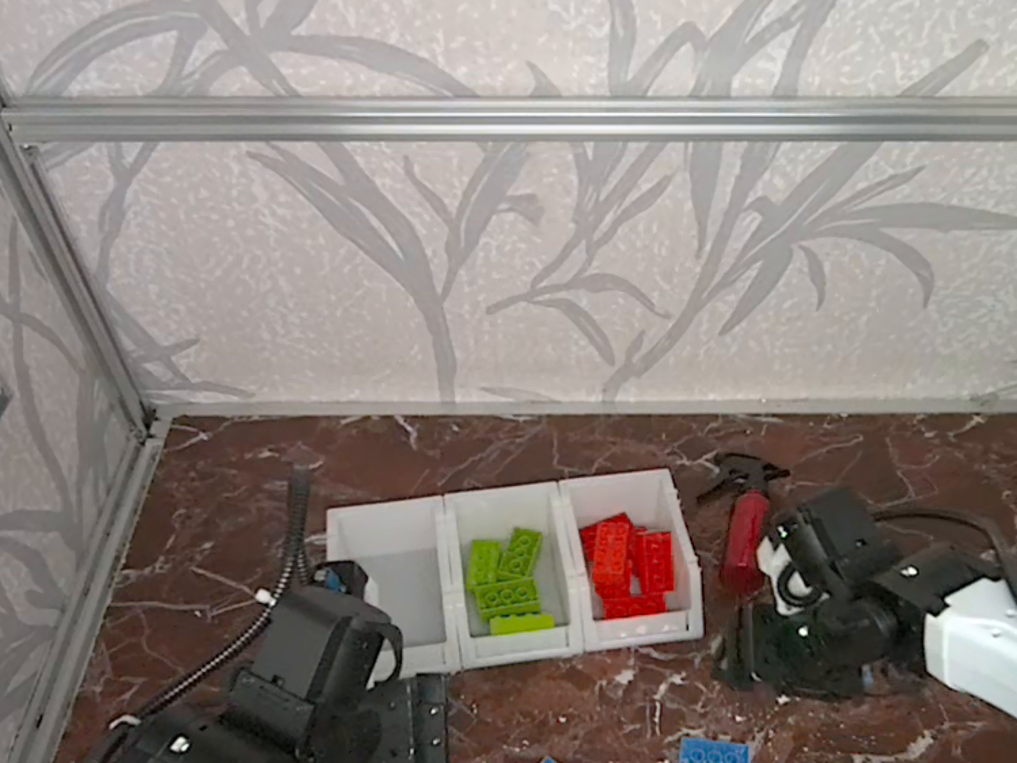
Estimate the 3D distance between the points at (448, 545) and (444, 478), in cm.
17.4
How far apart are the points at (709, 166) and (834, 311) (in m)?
0.253
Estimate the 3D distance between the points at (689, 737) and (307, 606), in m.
0.506
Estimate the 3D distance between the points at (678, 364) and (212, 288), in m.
0.552
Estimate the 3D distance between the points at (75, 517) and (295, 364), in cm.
30.6
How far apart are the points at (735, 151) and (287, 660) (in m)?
0.715
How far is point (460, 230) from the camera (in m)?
1.082
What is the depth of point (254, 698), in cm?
55.8
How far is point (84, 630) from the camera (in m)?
1.061
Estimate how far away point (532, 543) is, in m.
1.066
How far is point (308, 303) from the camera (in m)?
1.152
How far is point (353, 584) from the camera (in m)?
0.683
